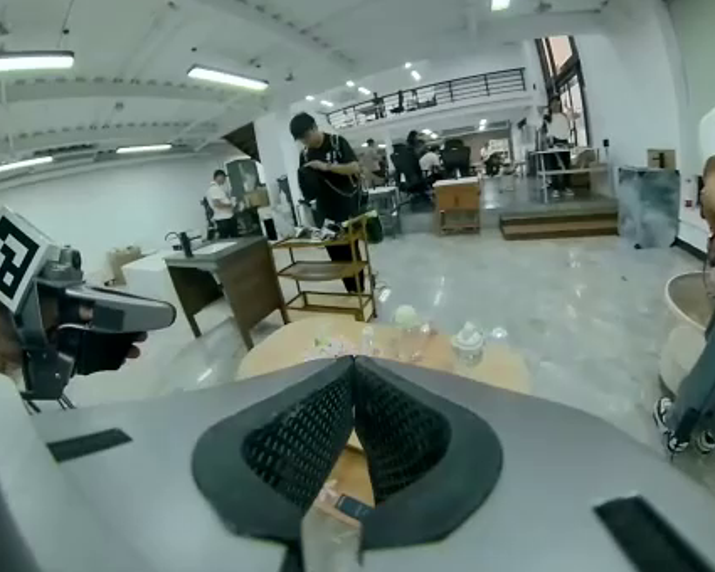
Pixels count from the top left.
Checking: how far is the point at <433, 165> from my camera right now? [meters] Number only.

3.81

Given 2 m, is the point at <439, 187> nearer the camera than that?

No.

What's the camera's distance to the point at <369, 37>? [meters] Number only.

2.18

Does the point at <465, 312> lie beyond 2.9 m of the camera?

No.

